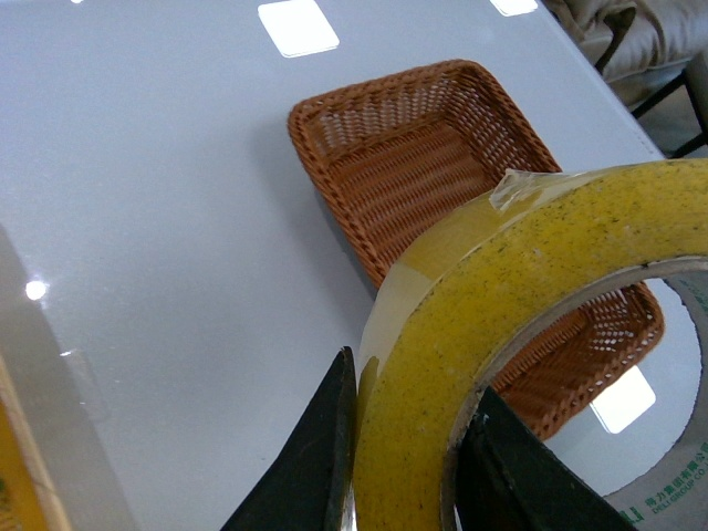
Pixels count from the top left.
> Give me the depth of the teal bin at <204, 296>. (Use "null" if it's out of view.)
null
> From the camera's viewpoint, is the basket at <420, 155> closer in than pixel <635, 142>? Return a boolean. (Use "null" if it's out of view.)
true
> depth of pixel <87, 423>
31.9 cm
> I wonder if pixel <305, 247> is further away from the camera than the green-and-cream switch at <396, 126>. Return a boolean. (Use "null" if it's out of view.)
null
> From the camera, how far is the tape at <487, 321>? (Use "null" if it's out of view.)
7.0 cm
